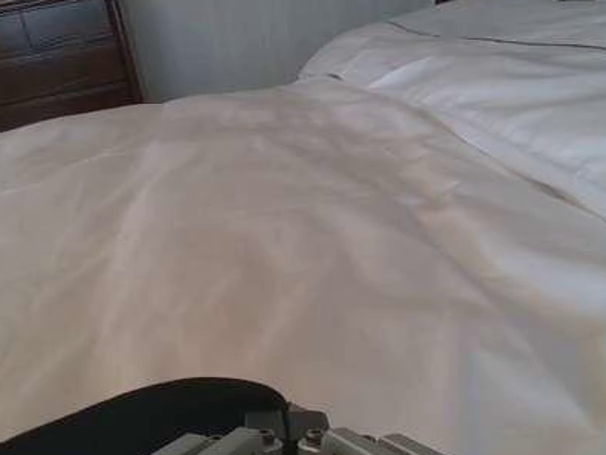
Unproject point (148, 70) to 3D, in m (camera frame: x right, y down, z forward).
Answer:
(-0.786, -0.791, 3.059)

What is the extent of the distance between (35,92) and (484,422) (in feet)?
8.676

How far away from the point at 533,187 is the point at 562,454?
310 millimetres

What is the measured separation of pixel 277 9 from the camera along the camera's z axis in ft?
10.156

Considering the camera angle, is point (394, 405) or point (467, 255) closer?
point (394, 405)

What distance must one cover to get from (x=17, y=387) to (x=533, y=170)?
1.491 ft

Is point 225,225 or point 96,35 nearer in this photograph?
point 225,225

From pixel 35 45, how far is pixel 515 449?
2.653 m

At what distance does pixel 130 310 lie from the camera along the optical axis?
424mm

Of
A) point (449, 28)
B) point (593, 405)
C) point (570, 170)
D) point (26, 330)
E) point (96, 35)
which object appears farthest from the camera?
point (96, 35)

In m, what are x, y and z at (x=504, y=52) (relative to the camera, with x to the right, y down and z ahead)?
(0.243, -0.211, 0.771)

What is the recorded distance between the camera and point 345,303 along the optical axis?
15.75 inches

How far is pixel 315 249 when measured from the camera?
472 millimetres

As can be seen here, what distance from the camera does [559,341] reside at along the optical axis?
1.125 feet

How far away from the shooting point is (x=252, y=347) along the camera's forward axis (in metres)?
0.366

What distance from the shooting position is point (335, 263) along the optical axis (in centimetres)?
44.9

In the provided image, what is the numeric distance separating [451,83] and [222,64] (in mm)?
2540

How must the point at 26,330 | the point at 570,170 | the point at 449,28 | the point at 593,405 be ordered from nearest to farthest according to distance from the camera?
the point at 593,405 → the point at 26,330 → the point at 570,170 → the point at 449,28

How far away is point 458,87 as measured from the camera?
28.53 inches

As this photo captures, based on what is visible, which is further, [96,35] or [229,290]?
[96,35]

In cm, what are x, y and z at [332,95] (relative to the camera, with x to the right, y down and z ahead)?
(4.6, -22.0, 103.8)

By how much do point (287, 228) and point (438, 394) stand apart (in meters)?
0.233

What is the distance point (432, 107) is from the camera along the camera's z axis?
75.3 centimetres
